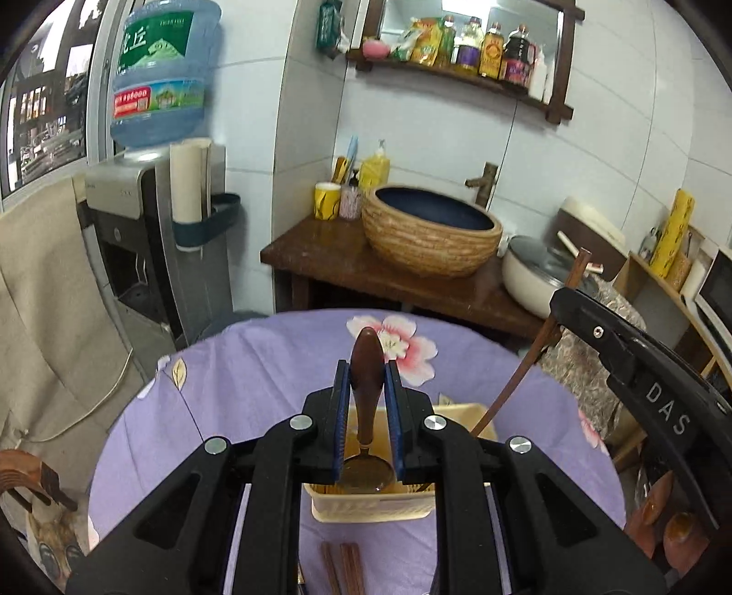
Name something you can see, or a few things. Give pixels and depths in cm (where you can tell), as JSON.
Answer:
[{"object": "woven basin", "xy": [430, 229], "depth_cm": 56.8}, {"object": "spoon", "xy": [366, 366], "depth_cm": 11.8}, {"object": "water dispenser", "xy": [160, 211]}, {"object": "cream utensil basket", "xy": [371, 508], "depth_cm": 17.5}, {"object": "yellow cup", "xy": [327, 201], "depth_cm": 85.0}, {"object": "purple flowered tablecloth", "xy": [256, 380], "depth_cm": 35.6}]

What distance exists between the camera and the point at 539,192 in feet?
2.661

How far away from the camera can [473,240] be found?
0.578 m

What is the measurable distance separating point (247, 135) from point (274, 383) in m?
0.581

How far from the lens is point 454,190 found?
0.900 meters

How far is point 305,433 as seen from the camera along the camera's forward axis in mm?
71

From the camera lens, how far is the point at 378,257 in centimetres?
71.7

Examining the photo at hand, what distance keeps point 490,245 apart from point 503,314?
164 millimetres

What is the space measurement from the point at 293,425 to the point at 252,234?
2.434ft

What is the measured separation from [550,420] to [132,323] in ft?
3.511

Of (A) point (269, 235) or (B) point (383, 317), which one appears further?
(A) point (269, 235)

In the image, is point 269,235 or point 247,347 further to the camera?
point 269,235

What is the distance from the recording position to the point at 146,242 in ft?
1.501

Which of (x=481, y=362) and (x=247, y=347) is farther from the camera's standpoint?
(x=481, y=362)

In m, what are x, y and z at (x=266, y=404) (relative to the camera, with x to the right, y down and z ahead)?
(-0.128, 0.141, 0.330)

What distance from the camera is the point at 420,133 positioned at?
0.824 meters

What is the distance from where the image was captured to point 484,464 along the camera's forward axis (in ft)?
0.206

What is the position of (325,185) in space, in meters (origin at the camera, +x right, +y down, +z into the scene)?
(-0.132, -0.362, 0.860)
